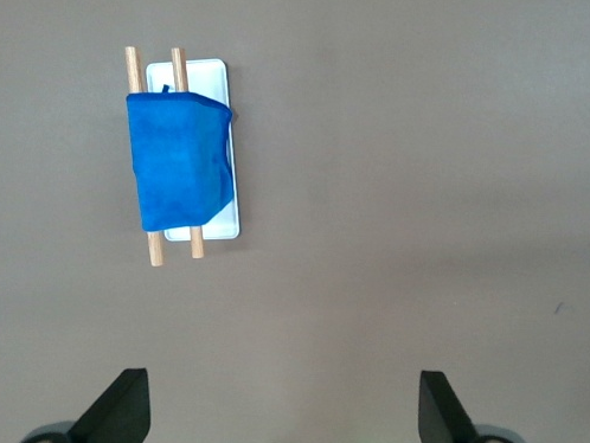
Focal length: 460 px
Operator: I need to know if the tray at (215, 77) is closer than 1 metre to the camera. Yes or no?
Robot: yes
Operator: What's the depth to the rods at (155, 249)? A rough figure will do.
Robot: around 0.54 metres
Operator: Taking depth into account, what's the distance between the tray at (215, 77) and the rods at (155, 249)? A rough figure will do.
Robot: around 0.24 metres
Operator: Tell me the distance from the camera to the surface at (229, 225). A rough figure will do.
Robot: around 0.65 metres
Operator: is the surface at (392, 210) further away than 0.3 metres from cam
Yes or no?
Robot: yes
